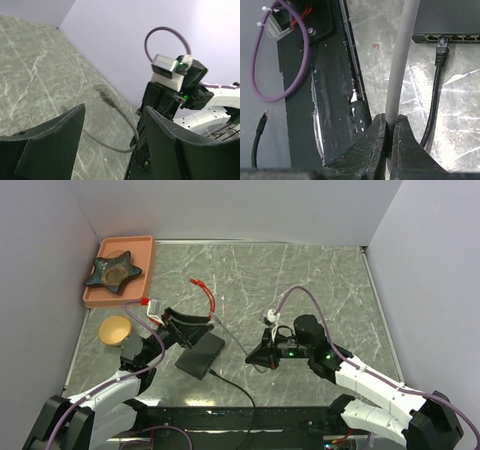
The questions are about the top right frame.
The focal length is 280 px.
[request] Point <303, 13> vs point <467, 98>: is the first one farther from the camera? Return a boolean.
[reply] true
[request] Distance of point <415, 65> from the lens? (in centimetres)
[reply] 33.2 cm
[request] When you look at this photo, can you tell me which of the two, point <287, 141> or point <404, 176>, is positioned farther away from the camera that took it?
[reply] point <287, 141>
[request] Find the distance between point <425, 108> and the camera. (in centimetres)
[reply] 30.8 cm
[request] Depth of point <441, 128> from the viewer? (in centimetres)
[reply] 29.0 cm
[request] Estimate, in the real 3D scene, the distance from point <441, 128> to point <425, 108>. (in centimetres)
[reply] 3.1 cm
